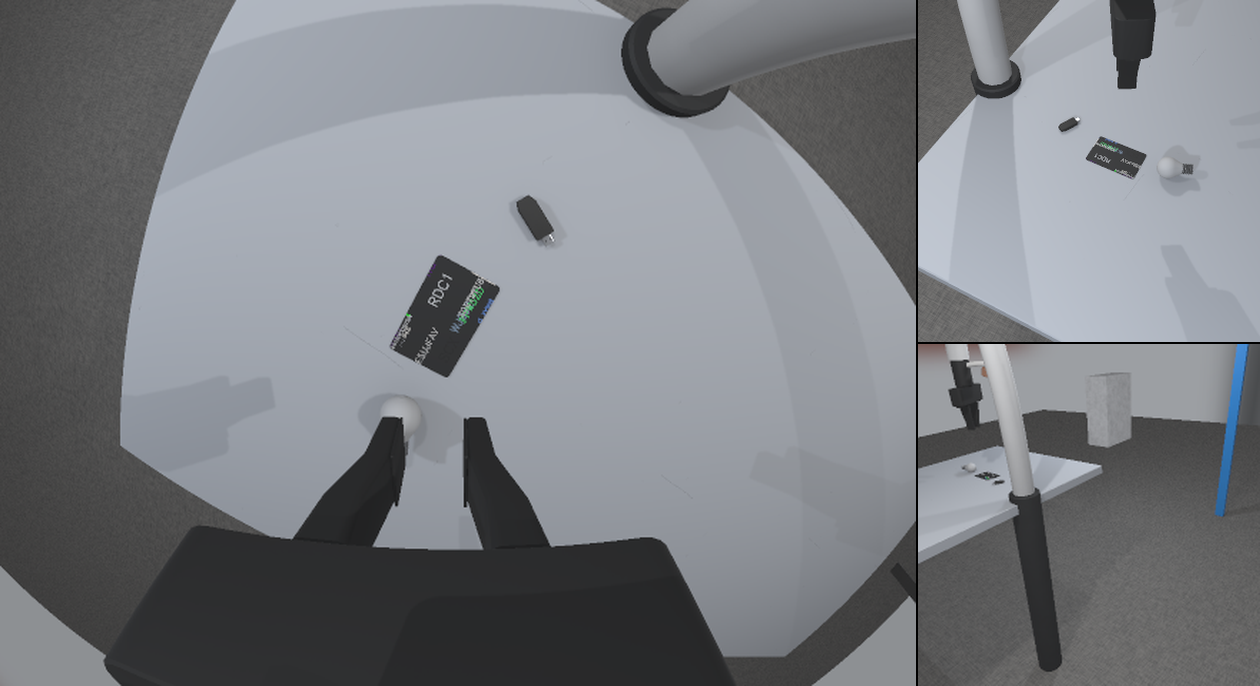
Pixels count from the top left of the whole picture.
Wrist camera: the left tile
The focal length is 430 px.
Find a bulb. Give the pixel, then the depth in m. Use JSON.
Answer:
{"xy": [403, 411], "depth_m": 0.326}

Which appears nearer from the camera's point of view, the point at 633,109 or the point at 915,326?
the point at 633,109

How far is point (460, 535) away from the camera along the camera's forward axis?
404 millimetres

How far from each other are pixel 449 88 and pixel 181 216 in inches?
9.84

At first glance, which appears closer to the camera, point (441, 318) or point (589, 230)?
point (589, 230)

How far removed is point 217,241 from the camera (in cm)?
31.6

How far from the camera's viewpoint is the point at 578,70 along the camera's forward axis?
263 mm

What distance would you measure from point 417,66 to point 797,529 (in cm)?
67.5

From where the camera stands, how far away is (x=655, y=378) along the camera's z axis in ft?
1.117

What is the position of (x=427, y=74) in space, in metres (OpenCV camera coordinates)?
(-0.023, -0.197, 0.270)

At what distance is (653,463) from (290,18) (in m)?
0.509

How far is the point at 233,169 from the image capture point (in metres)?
0.295

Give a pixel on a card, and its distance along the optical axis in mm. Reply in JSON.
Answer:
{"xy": [444, 317], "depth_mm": 329}

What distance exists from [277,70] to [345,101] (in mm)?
68

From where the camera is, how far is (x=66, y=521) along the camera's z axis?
4.842 ft

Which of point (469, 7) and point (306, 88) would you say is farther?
point (306, 88)

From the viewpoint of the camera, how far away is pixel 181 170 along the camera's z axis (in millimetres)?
295

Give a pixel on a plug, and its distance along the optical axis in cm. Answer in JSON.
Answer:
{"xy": [535, 219], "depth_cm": 29.5}

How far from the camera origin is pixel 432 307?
12.89 inches

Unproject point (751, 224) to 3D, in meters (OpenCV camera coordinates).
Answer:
(0.249, -0.101, 0.292)
